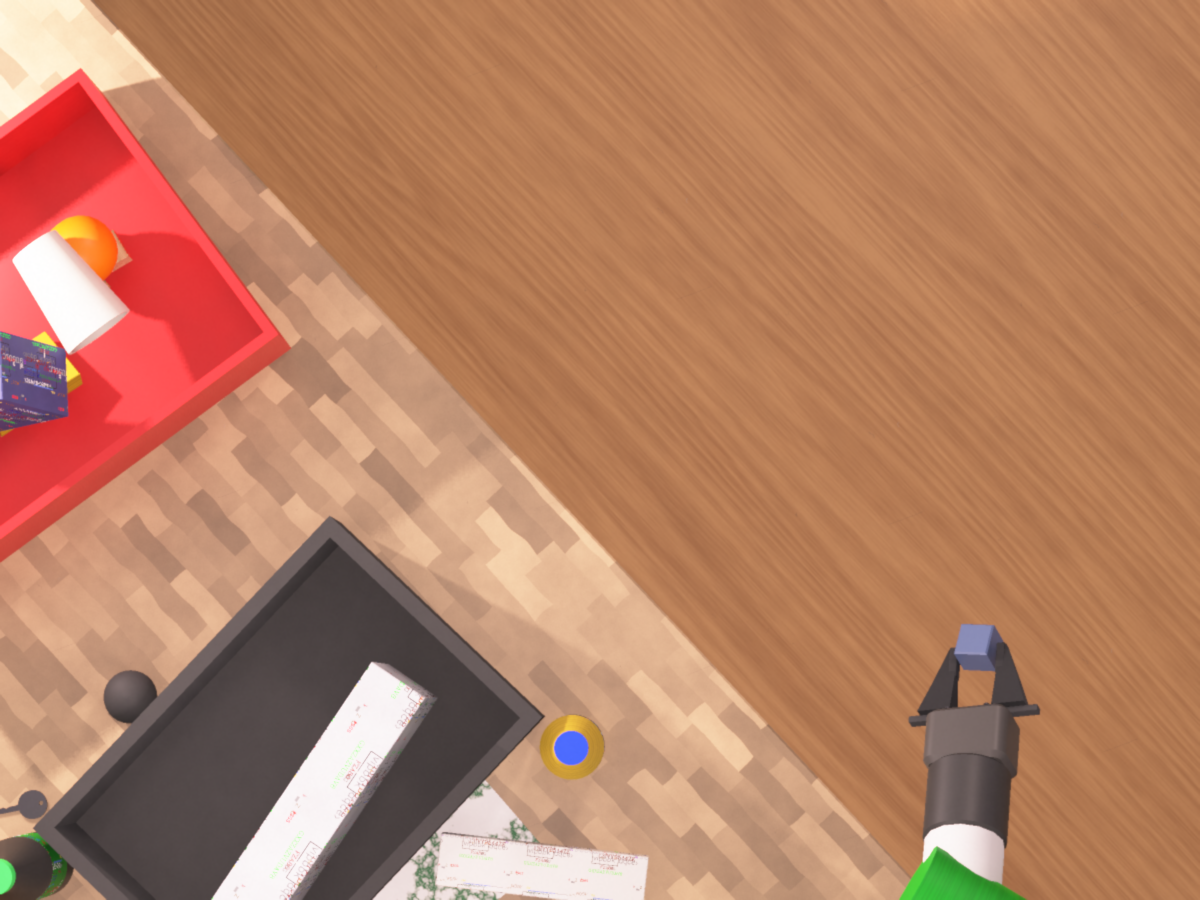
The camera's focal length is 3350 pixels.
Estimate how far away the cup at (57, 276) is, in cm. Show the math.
True size ≈ 10.3 cm
Opposite edges: (32, 242), (101, 334)
Size in pixels = √((101 − 32)² + (334 − 242)²) = 115 px
Distance from the camera = focal length × true size ÷ size in pixels = 3350 × 10.3 ÷ 115 = 300.0 cm
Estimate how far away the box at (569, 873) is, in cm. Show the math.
True size ≈ 18.9 cm
Opposite edges: (438, 858), (645, 882)
Size in pixels = √((645 − 438)² + (882 − 858)²) = 208 px
Distance from the camera = focal length × true size ÷ size in pixels = 3350 × 18.9 ÷ 208 = 304.4 cm
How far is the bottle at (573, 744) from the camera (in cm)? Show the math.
True size ≈ 5.8 cm
Opposite edges: (549, 770), (594, 724)
Size in pixels = √((594 − 549)² + (770 − 724)²) = 64 px
Distance from the camera = focal length × true size ÷ size in pixels = 3350 × 5.8 ÷ 64 = 303.6 cm
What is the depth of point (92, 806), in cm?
307.0
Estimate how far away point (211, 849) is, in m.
3.067
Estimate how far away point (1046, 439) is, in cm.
386.2
